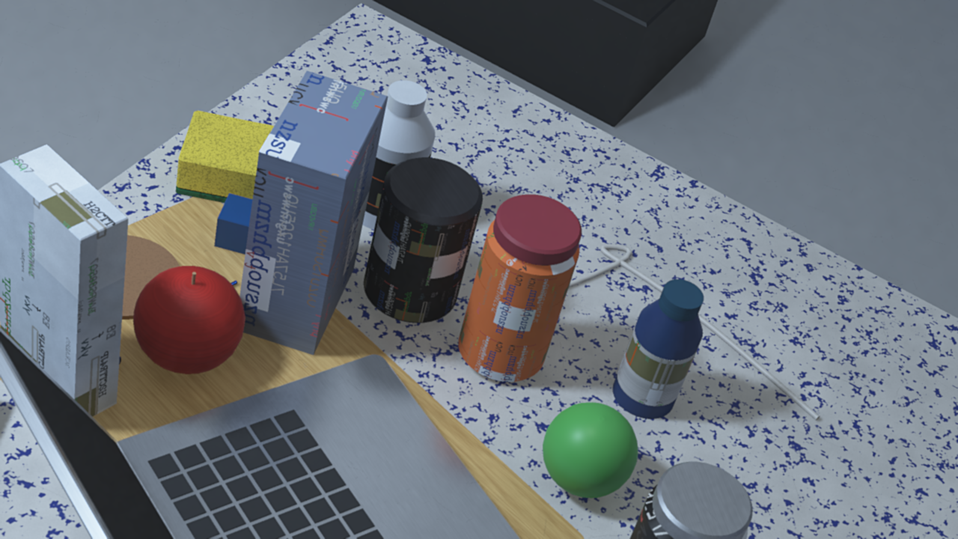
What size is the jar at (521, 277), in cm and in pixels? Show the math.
True span ≈ 14.5 cm
Edges: (489, 378), (548, 197)
Span in the image = √((548 − 489)² + (378 − 197)²) = 190 px
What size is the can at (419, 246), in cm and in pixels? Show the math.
True span ≈ 12.6 cm
Edges: (401, 320), (441, 159)
Span in the image = √((441 − 401)² + (320 − 159)²) = 166 px
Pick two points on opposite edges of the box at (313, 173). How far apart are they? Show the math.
True span ≈ 19.9 cm
Edges: (280, 343), (332, 78)
Span in the image = √((332 − 280)² + (343 − 78)²) = 270 px
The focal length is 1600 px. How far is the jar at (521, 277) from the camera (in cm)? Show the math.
Distance from the camera = focal length × true span ÷ span in the image = 1600 × 14.5 ÷ 190 = 122.1 cm
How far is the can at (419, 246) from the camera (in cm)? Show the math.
Distance from the camera = focal length × true span ÷ span in the image = 1600 × 12.6 ÷ 166 = 121.4 cm
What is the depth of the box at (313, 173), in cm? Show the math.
Distance from the camera = focal length × true span ÷ span in the image = 1600 × 19.9 ÷ 270 = 117.9 cm
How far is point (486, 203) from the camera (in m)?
1.343
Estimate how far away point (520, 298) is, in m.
1.132
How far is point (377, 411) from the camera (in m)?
1.136
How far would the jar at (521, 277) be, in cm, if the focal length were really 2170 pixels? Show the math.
Distance from the camera = focal length × true span ÷ span in the image = 2170 × 14.5 ÷ 190 = 165.6 cm
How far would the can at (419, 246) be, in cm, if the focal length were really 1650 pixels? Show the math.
Distance from the camera = focal length × true span ÷ span in the image = 1650 × 12.6 ÷ 166 = 125.2 cm
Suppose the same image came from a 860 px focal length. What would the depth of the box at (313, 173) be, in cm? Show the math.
Distance from the camera = focal length × true span ÷ span in the image = 860 × 19.9 ÷ 270 = 63.4 cm
